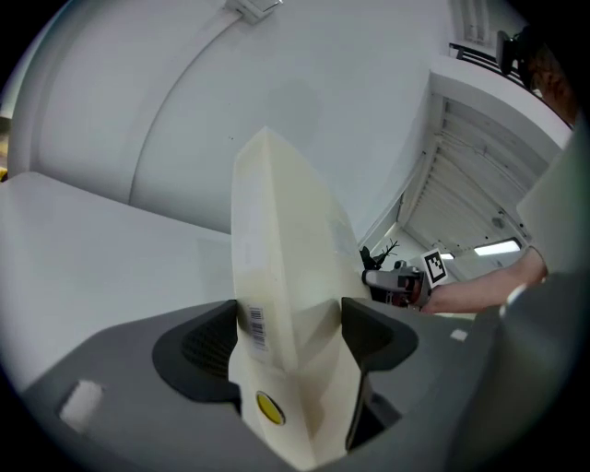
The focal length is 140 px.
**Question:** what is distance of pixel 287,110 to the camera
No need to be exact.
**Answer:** roughly 30 cm

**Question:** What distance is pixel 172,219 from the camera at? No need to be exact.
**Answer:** roughly 23 cm

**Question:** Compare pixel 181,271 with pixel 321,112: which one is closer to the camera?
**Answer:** pixel 181,271

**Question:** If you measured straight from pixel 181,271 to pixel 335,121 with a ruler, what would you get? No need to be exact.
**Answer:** roughly 59 cm

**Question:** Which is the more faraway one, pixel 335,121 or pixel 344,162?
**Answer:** pixel 344,162

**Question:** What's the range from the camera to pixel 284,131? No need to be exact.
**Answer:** roughly 34 cm

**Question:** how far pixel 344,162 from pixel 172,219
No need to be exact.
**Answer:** roughly 65 cm

